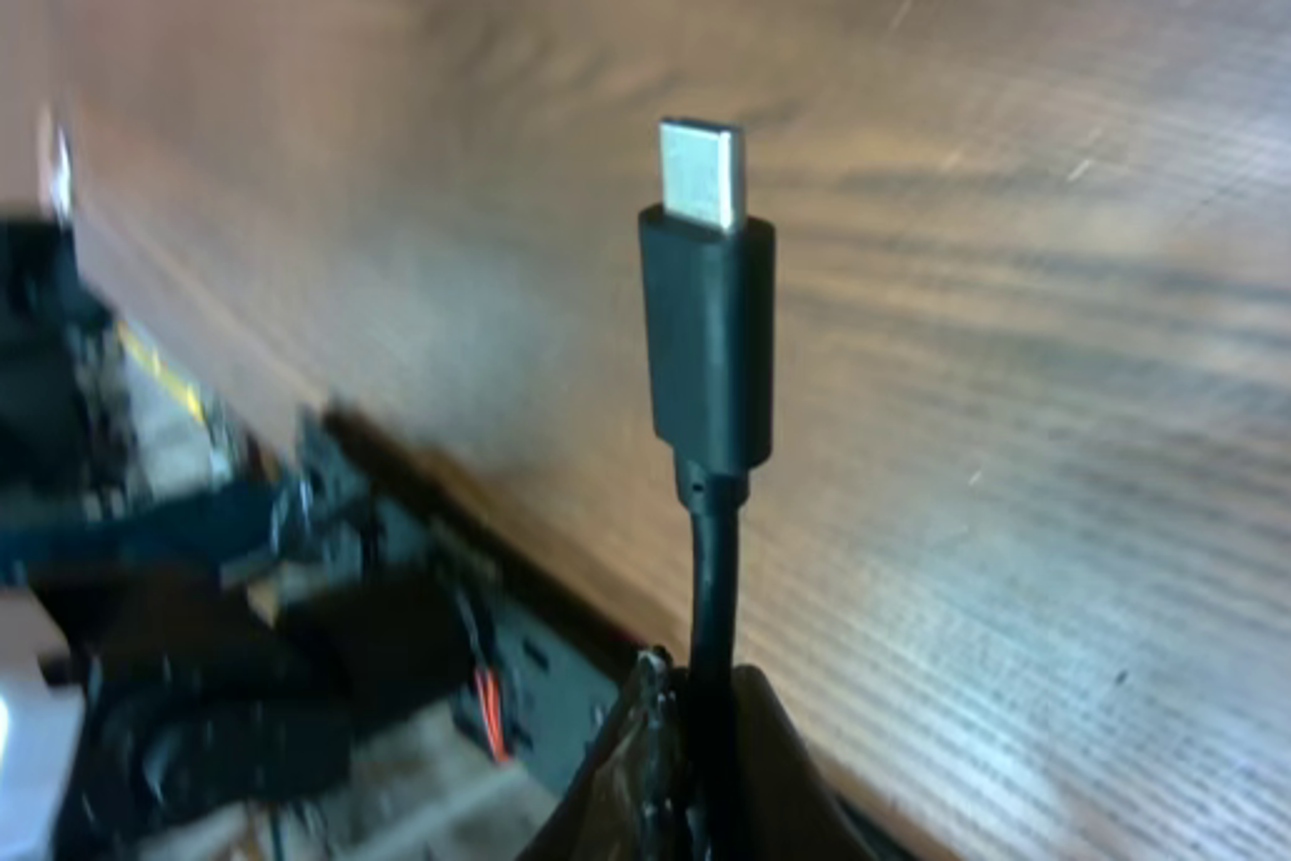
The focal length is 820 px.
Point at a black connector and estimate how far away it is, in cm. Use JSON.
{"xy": [709, 249], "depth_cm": 7.4}
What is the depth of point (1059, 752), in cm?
22.0
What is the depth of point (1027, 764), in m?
0.23
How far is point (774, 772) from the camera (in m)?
0.07
